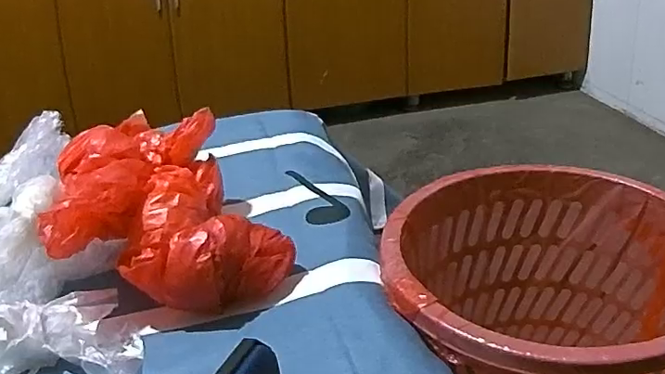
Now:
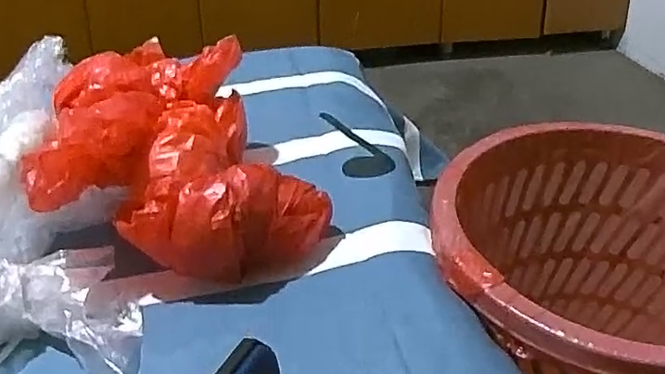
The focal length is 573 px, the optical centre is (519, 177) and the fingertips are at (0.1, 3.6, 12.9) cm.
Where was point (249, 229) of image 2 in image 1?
[226, 269]
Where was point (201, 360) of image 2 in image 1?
[194, 373]
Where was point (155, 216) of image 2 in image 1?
[150, 261]
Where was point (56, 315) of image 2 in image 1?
[71, 344]
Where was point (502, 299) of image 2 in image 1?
[434, 315]
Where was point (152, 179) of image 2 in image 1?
[146, 231]
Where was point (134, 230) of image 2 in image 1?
[133, 273]
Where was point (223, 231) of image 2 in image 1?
[206, 270]
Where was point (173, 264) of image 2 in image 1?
[167, 300]
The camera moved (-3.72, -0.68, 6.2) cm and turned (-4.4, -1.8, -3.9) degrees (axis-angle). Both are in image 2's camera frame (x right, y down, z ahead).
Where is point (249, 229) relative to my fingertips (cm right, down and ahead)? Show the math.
In image 1: (226, 269)
Lens distortion: too large to triangulate
Estimated depth ~ 26.6 cm
Right of the camera ~ -13.7 cm
Down from the camera ~ 2.6 cm
From the fingertips = (right, down, depth) - fingertips = (-13.7, 2.6, 26.6) - (0.1, 3.6, 12.9) = (-13.8, -1.0, 13.7) cm
Between the fingers? no
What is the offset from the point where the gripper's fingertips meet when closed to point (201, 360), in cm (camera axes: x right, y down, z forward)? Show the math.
In image 1: (194, 373)
Lens distortion: too large to triangulate
Estimated depth ~ 23.3 cm
Right of the camera ~ -15.2 cm
Down from the camera ~ 8.7 cm
From the fingertips = (right, down, depth) - fingertips = (-15.2, 8.7, 23.3) - (0.1, 3.6, 12.9) = (-15.3, 5.1, 10.4) cm
Between the fingers? no
